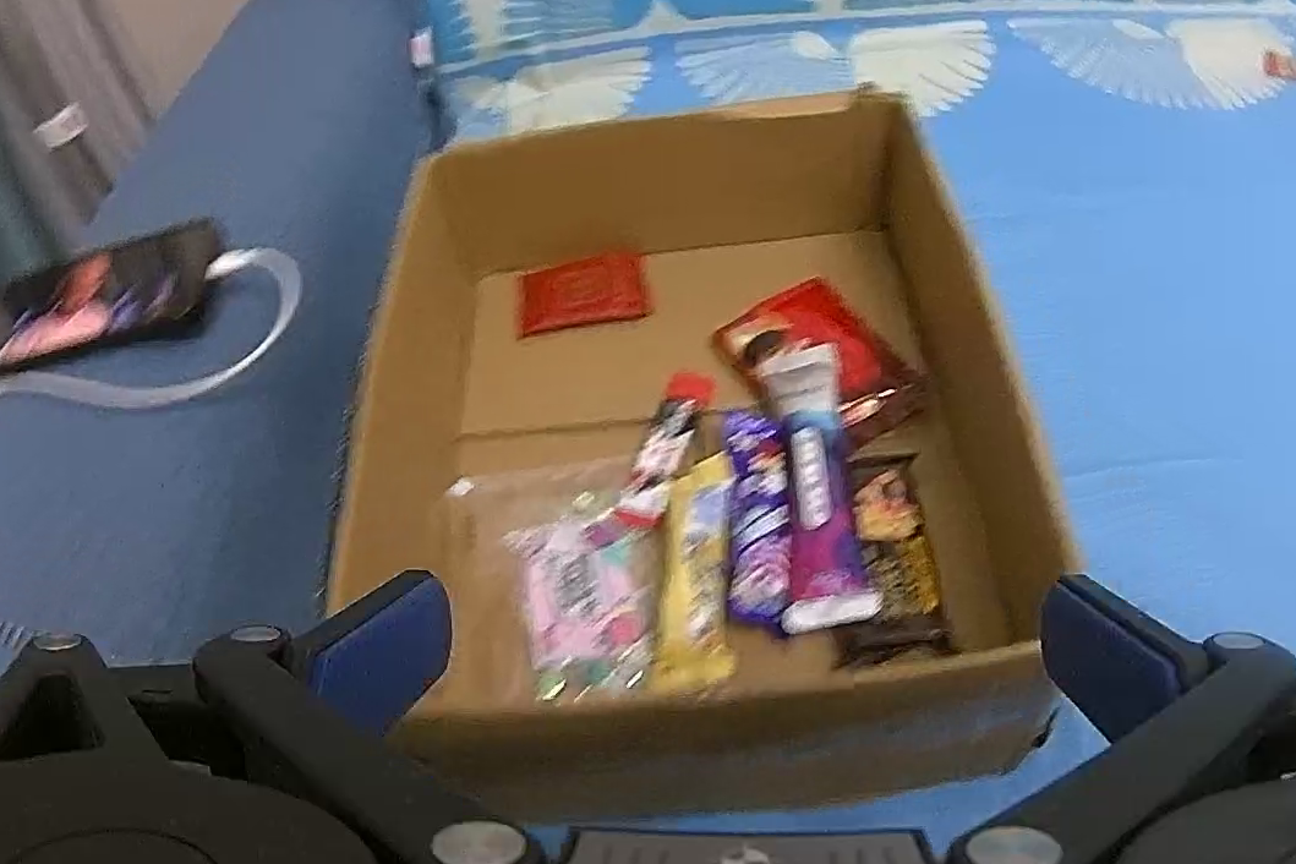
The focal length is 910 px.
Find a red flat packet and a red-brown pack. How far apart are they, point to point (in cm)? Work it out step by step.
Red flat packet: pixel (581, 293), depth: about 55.5 cm
Red-brown pack: pixel (832, 329), depth: about 51.5 cm
Difference across the image: about 15.3 cm
Depth difference = 55.5 - 51.5 = 4.0 cm
Total distance = sqrt(difference across the image^2 + depth difference^2) = sqrt(15.3^2 + 4.0^2) = 15.8 cm
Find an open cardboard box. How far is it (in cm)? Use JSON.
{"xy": [973, 327], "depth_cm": 41.8}
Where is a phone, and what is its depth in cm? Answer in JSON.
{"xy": [104, 296], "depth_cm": 39.3}
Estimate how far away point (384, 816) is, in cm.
6.1
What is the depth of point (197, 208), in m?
0.466
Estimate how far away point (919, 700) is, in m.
0.307
